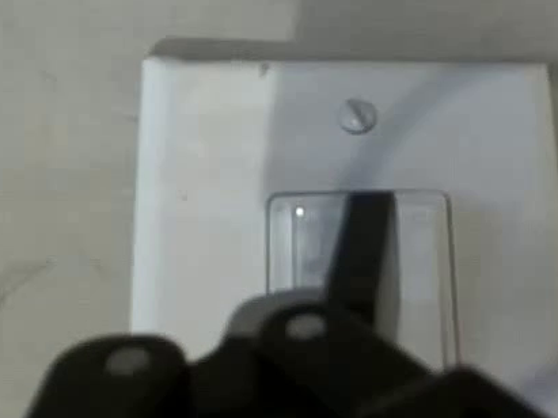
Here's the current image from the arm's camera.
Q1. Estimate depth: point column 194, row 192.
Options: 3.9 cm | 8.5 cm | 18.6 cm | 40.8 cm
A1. 18.6 cm

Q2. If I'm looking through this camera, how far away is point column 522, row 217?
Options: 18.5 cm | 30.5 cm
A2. 18.5 cm

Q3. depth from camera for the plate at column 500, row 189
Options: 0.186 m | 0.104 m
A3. 0.186 m

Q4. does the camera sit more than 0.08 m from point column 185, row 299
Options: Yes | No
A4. Yes

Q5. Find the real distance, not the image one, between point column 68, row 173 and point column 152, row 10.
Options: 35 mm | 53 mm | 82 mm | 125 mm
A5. 35 mm

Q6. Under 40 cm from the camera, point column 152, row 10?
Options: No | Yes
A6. Yes

